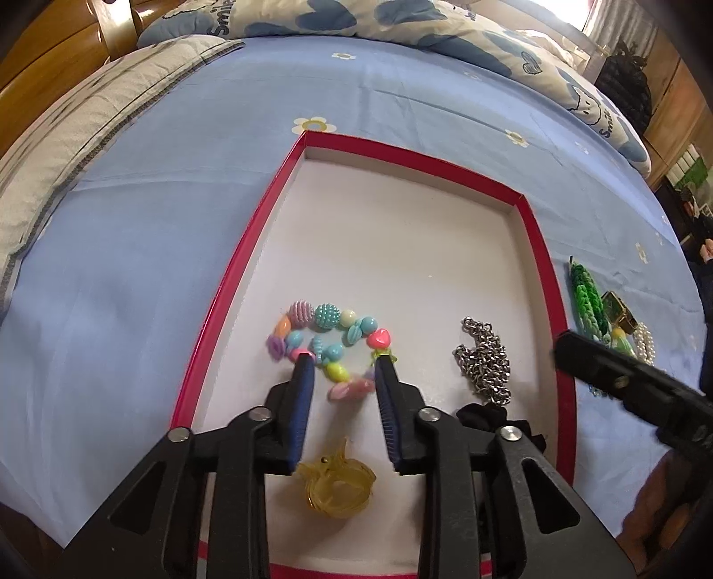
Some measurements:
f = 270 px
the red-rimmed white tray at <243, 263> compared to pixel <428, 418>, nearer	pixel <428, 418>
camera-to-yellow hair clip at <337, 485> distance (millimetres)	88
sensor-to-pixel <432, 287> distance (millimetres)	172
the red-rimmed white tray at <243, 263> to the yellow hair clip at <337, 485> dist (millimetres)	118
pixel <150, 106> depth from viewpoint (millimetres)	261
